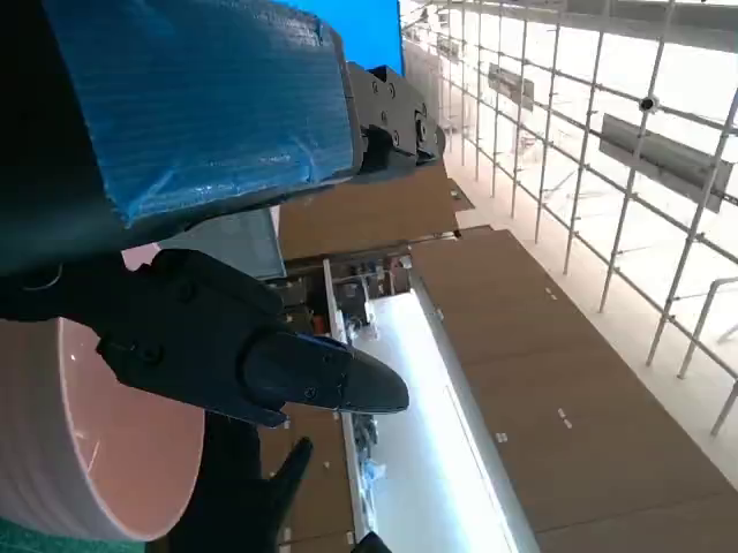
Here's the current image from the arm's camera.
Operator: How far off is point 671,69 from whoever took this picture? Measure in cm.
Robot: 308.9 cm
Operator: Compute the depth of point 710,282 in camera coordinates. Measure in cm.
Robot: 297.1 cm
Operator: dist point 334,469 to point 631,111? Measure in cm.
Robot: 336.3 cm
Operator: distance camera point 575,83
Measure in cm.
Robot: 397.6 cm
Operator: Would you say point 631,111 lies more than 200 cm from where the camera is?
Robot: yes
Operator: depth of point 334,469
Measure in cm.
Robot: 232.4 cm
